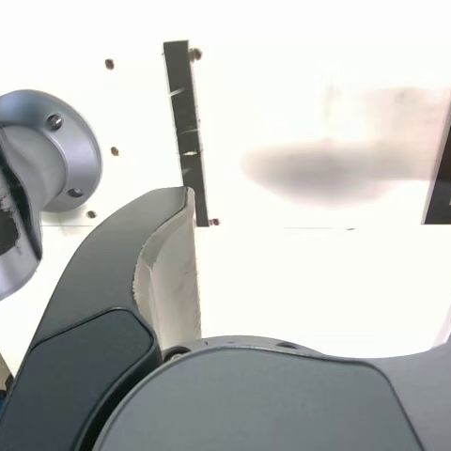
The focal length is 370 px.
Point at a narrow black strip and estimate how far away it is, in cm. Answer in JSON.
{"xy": [181, 93], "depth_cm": 26.6}
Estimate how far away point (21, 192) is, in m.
0.235
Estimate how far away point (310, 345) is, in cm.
38.2
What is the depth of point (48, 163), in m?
0.271
